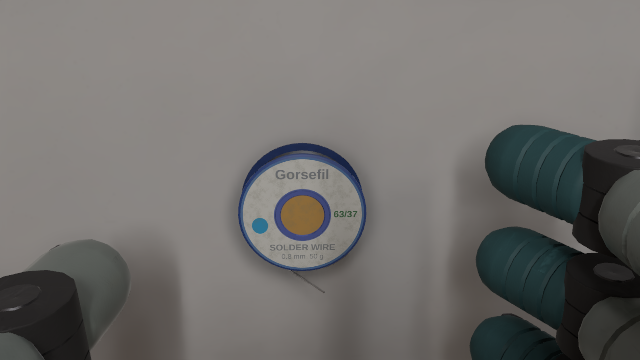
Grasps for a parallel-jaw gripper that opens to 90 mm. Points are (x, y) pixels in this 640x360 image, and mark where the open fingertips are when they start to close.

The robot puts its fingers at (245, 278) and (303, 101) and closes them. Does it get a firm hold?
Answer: Yes

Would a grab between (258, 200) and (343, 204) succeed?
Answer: No

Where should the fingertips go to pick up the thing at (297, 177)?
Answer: [[216, 203], [386, 201]]

